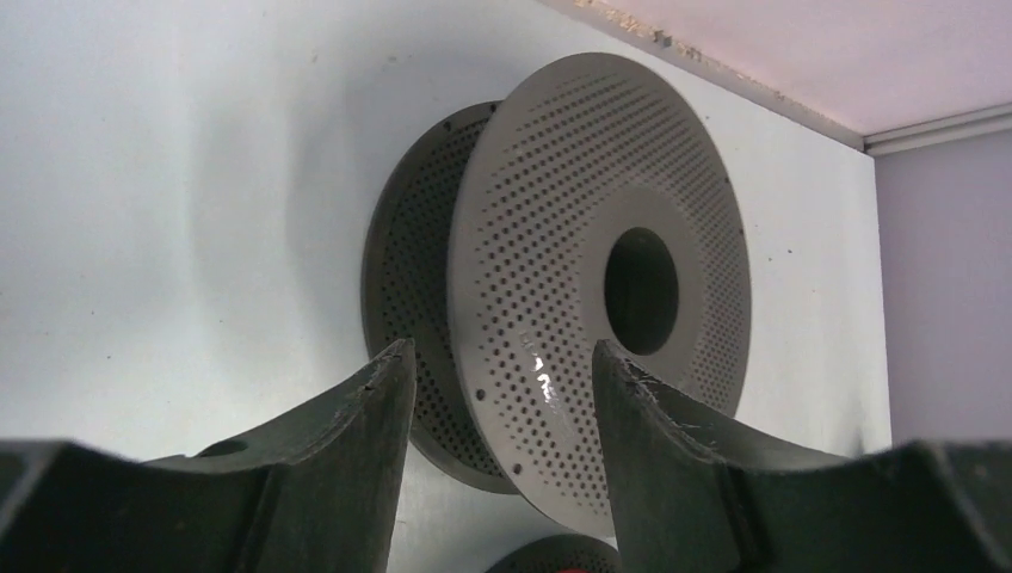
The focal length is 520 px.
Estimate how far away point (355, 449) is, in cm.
8.5
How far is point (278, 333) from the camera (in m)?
0.18
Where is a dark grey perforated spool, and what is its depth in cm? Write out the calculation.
Pixel: (409, 229)
Endpoints: (425, 133), (442, 468)
Apparent size = √((442 − 425)² + (468 − 133)²) = 335 px
Physical size ≈ 14.5 cm
Depth = focal length × physical size / apparent size = 520 × 14.5 / 335 = 22.5 cm
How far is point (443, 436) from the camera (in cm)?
22.0
